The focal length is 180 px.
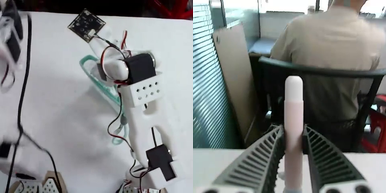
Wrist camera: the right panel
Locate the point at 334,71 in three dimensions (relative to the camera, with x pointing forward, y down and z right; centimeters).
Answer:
(68.2, -9.6, 17.1)

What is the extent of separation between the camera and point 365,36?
0.720 meters

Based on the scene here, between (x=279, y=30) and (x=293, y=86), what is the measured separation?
2.066 m

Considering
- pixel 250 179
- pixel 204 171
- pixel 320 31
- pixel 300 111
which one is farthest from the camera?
pixel 320 31

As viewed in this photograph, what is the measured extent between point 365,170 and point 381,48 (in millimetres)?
502

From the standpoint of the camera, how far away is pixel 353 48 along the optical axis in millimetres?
726

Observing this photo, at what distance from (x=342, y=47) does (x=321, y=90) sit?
191 millimetres

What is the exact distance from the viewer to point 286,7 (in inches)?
77.32

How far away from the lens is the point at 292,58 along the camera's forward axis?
78.2cm

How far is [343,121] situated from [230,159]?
0.517m

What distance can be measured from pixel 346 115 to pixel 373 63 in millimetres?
251

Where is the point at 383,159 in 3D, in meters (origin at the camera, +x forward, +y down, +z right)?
(0.560, 0.194, 0.291)

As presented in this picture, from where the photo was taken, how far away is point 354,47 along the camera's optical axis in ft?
2.381

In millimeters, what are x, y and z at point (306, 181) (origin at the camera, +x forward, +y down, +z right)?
(487, 226, 46)

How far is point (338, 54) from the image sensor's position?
73.1 cm

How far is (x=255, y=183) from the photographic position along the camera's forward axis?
0.083m

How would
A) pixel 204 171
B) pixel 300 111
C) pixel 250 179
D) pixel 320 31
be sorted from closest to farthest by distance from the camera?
pixel 250 179 → pixel 300 111 → pixel 204 171 → pixel 320 31

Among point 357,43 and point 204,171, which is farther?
point 357,43

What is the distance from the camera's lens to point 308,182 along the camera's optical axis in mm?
487

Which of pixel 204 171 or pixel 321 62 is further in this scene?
pixel 321 62

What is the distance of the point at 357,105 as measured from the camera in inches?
31.25

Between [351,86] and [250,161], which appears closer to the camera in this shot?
[250,161]

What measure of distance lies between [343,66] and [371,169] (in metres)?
0.397
